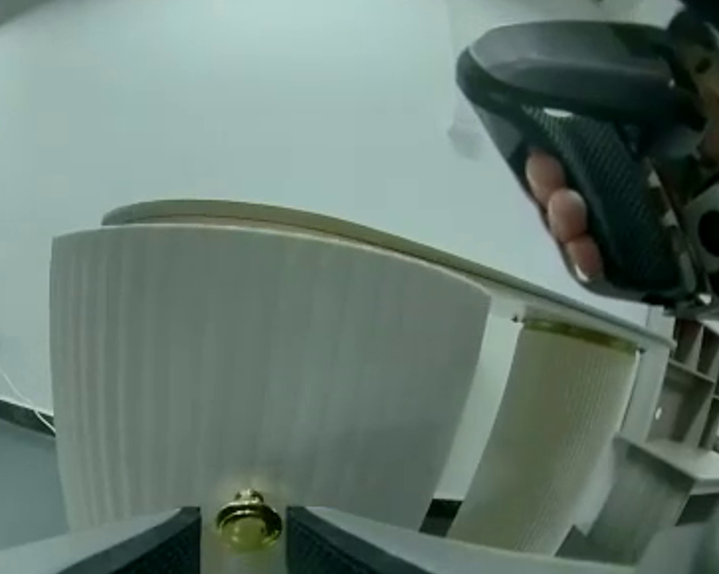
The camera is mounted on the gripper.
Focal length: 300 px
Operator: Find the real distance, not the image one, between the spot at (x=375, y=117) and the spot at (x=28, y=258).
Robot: 139.3 centimeters
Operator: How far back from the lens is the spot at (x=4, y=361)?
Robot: 66.6 centimeters
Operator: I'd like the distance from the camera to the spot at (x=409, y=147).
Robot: 100.7 centimeters
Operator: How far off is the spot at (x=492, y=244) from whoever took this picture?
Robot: 105.1 centimeters
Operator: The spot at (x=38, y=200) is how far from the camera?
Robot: 76.1 centimeters
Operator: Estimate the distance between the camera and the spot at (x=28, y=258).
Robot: 73.6 centimeters
